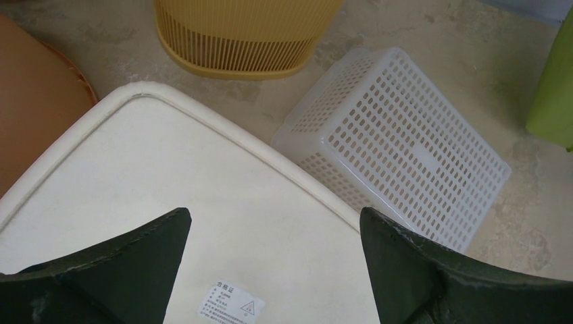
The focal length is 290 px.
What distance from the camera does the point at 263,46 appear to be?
0.360 meters

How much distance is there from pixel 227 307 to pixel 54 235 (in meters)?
0.136

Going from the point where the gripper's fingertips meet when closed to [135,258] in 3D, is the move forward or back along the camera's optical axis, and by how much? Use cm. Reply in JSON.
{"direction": "back", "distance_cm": 5.5}

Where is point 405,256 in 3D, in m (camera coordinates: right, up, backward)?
(0.037, -0.029, -0.092)

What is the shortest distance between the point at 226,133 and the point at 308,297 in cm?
15.7

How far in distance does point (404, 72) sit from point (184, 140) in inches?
12.61

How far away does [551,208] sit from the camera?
0.612 meters

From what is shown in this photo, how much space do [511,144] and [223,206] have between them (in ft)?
2.052

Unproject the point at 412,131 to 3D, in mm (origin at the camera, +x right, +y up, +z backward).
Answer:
(170, 46, -404)

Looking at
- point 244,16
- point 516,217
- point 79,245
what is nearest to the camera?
point 79,245

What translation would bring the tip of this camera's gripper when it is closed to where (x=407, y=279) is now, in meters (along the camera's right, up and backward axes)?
(0.044, -0.012, 0.057)

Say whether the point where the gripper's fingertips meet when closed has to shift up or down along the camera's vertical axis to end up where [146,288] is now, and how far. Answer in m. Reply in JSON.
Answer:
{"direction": "down", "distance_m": 0.019}

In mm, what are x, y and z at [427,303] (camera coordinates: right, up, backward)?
(37, -38, -78)

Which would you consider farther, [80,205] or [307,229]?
[307,229]

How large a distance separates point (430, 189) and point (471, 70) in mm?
325

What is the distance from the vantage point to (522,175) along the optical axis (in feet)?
1.953

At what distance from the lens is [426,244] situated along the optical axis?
0.313 feet

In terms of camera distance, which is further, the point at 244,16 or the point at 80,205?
the point at 244,16

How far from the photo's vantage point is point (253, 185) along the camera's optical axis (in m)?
0.244

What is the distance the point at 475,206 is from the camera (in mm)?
426

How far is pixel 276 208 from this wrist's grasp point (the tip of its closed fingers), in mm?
101

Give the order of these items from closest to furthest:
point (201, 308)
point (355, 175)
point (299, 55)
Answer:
point (201, 308) < point (355, 175) < point (299, 55)

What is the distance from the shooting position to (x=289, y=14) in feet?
1.003

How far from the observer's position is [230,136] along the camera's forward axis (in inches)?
9.47

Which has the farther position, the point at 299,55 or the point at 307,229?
the point at 299,55

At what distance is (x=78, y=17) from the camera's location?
0.387m

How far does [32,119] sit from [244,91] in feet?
0.851
